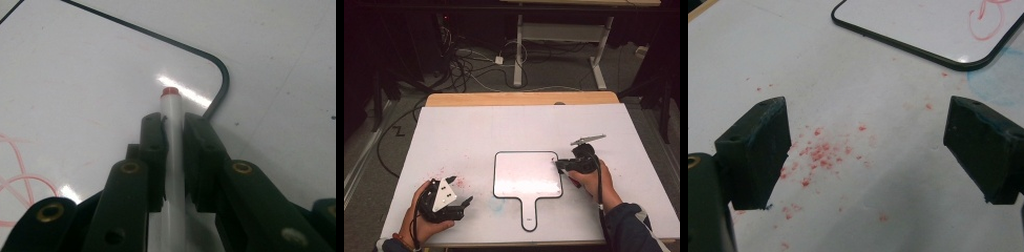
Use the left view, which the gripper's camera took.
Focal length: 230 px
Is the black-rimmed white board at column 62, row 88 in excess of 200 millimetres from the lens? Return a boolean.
false
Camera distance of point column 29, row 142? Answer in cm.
Around 13.7 centimetres.
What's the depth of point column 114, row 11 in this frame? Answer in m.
The depth is 0.169 metres.
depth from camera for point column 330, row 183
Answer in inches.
Maybe 4.0 inches.
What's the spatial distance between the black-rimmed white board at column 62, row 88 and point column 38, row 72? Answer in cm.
Approximately 2.9 centimetres.
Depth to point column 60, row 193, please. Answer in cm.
12.0 centimetres, roughly.
